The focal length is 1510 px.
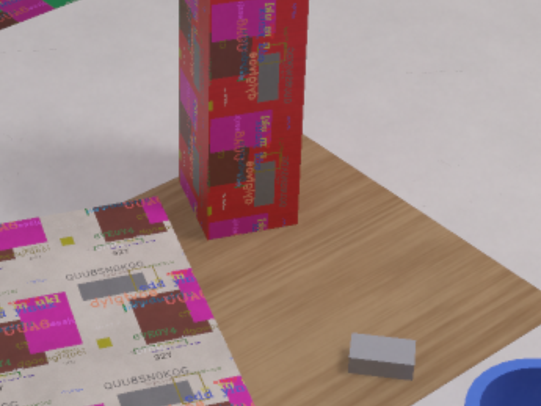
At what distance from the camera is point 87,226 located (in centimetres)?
101.5

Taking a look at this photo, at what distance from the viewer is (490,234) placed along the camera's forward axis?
1.064m

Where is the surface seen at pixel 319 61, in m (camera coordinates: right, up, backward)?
(0.040, 0.116, -1.239)

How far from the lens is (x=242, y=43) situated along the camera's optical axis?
957 mm

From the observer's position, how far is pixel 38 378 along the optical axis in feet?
2.945

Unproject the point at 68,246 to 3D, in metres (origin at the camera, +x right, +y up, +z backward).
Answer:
(-0.134, -0.029, -0.997)

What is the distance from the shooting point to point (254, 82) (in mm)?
979

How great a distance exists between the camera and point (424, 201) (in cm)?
109.1

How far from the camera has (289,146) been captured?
1.020 meters

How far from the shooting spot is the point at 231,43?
3.132ft

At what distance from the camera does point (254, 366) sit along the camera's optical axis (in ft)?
3.112
